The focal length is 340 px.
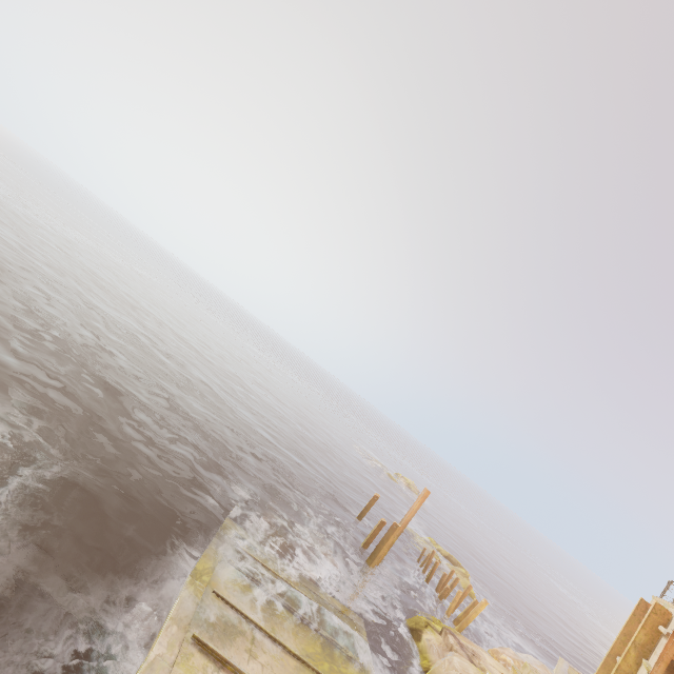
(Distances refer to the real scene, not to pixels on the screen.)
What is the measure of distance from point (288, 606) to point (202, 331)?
5484 centimetres

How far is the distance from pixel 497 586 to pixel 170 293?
8020 cm

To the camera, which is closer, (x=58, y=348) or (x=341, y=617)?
(x=341, y=617)

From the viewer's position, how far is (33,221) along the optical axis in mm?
45500

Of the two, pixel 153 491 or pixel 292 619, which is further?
pixel 153 491

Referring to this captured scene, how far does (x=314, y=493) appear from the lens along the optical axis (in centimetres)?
2567

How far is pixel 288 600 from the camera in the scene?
468 inches

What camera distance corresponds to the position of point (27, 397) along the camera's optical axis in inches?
532

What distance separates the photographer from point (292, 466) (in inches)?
1097

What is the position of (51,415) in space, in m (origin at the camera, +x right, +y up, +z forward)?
(-11.45, -3.14, 13.50)

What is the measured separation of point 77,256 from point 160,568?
159 ft

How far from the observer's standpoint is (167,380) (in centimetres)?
2602

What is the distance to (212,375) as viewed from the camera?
36.8 m

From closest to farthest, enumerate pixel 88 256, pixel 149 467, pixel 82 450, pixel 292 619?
pixel 292 619, pixel 82 450, pixel 149 467, pixel 88 256

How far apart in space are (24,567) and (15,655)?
210 cm

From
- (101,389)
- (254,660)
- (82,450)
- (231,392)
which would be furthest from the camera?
(231,392)

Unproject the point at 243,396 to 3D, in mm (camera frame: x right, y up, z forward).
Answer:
(-10483, -6693, 37906)

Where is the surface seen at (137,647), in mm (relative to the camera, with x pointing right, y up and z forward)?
(-4518, -7021, 7629)

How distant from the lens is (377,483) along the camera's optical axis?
44719 mm

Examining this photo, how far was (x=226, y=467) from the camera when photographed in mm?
19812

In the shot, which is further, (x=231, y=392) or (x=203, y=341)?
(x=203, y=341)

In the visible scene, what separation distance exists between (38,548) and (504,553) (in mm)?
82862

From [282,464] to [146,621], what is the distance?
60.7 feet
